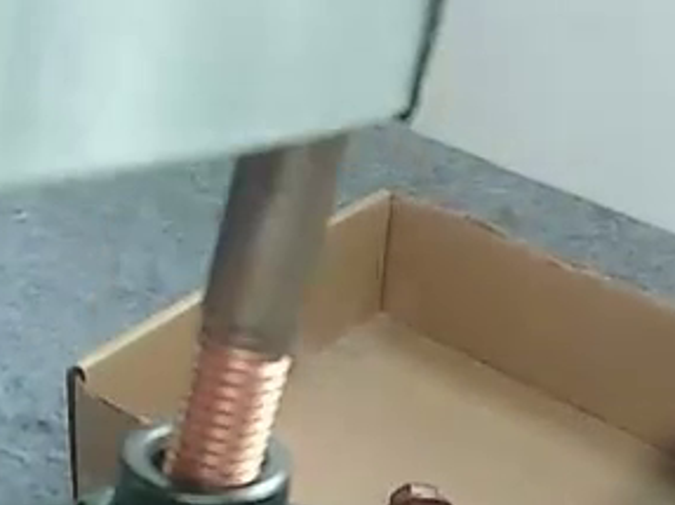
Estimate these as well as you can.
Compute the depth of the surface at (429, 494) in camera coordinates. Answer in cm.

~29.4 centimeters.

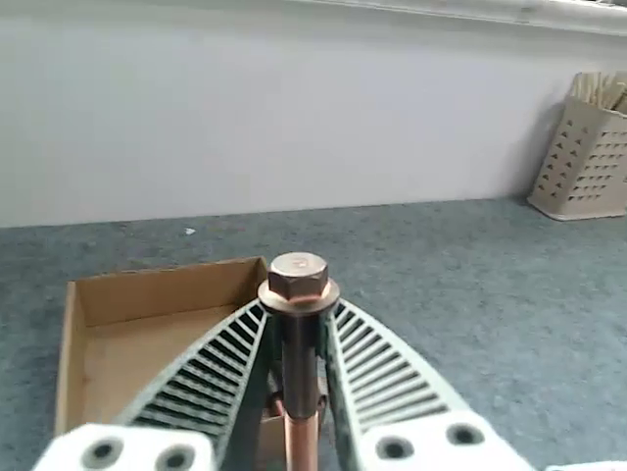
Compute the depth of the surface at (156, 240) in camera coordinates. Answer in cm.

~47.4 centimeters.

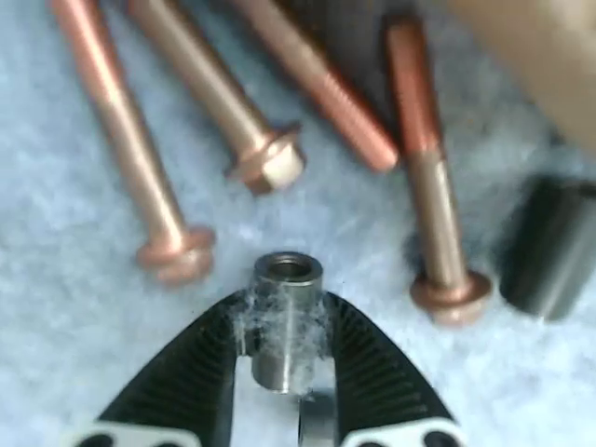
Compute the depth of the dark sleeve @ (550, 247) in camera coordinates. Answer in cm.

~9.9 centimeters.

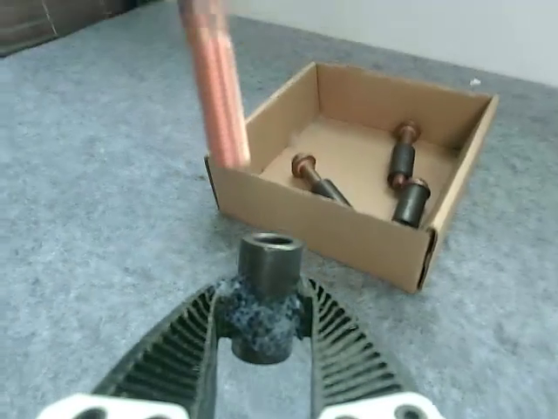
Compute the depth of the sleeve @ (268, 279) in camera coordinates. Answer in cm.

~10.4 centimeters.

